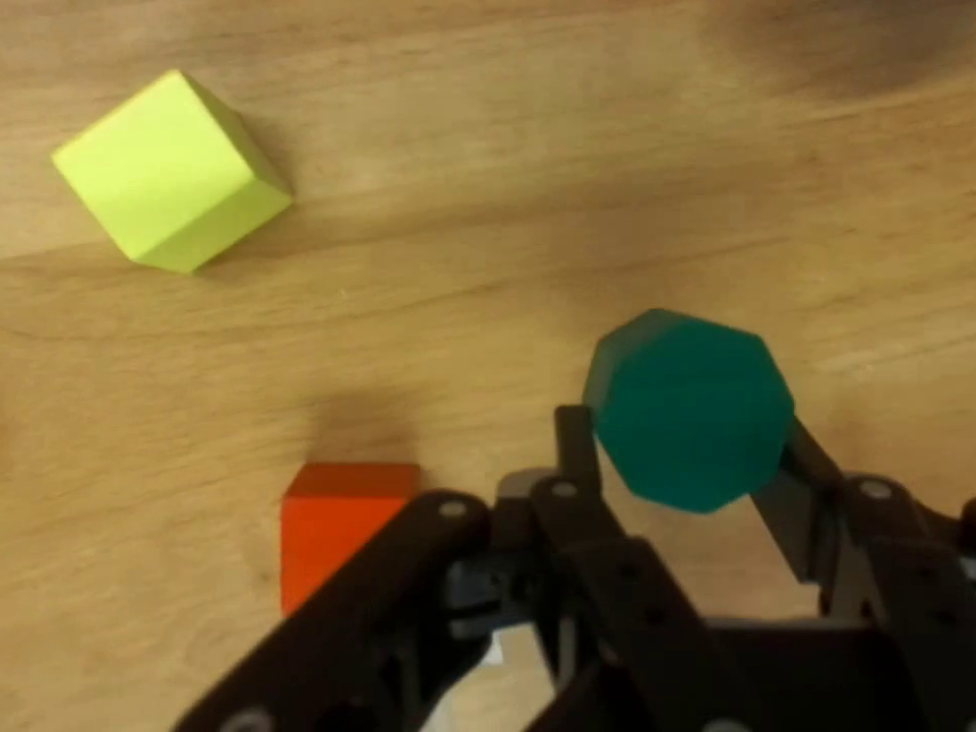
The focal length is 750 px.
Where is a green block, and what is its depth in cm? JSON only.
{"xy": [695, 411], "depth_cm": 14.4}
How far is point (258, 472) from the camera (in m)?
0.207
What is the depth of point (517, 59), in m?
0.192
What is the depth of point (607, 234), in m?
0.204
